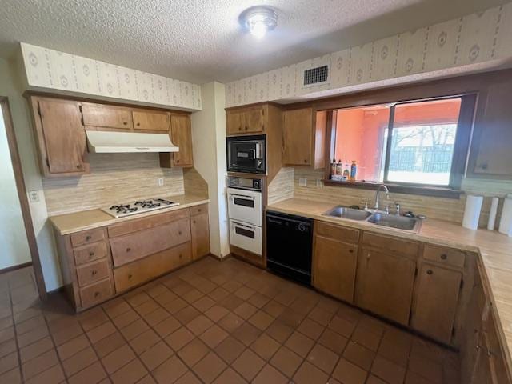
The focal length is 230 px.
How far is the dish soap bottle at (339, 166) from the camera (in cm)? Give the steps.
Edge pixels: (339, 159), (338, 175)
Physical size ≈ 20.5 cm
Size in the image = sqrt((339 - 338)^2 + (175 - 159)^2) = 16 px
Depth = focal length * physical size / size in the image = 230 * 20.5 / 16 = 294.7 cm
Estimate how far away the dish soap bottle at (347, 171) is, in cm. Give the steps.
Edge pixels: (347, 162), (346, 180)
Physical size ≈ 22.8 cm
Size in the image = sqrt((347 - 346)^2 + (180 - 162)^2) = 18 px
Depth = focal length * physical size / size in the image = 230 * 22.8 / 18 = 291.3 cm
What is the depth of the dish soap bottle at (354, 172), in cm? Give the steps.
Edge pixels: (354, 160), (353, 181)
Physical size ≈ 26.0 cm
Size in the image = sqrt((354 - 353)^2 + (181 - 160)^2) = 21 px
Depth = focal length * physical size / size in the image = 230 * 26.0 / 21 = 284.8 cm
